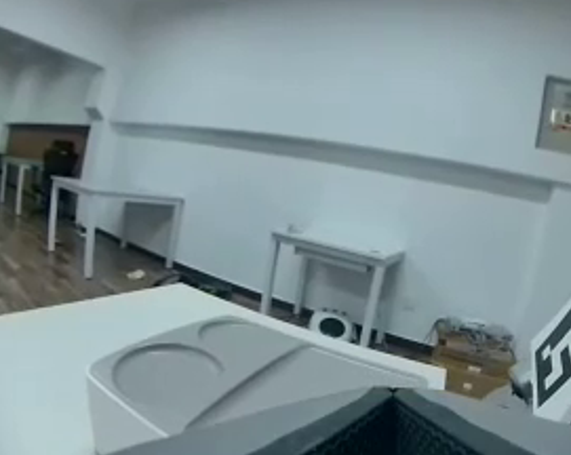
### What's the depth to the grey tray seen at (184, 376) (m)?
Roughly 0.25 m.

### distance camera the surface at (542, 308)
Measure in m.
1.63 m or so.

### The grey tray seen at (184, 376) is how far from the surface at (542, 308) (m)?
That's roughly 2.28 m.

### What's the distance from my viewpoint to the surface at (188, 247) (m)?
That's 3.25 m.

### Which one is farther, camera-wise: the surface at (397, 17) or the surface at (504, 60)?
Looks like the surface at (397, 17).

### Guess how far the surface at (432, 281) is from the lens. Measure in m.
Approximately 2.08 m.

